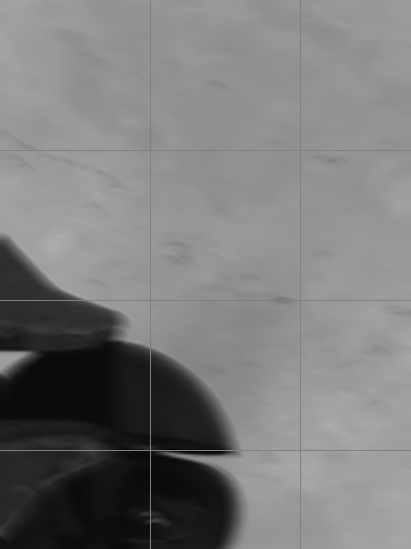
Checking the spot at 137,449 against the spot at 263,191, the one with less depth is the spot at 137,449.
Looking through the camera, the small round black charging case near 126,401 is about 13.4 cm away.
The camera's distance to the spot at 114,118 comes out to 30.7 cm.
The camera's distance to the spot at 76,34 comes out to 30.3 cm.
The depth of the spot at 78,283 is 32.0 cm.
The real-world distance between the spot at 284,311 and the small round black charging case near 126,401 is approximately 18.3 cm.
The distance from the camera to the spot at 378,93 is 29.5 cm.
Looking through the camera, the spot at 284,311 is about 31.3 cm away.
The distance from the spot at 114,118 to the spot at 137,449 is 18.8 cm.
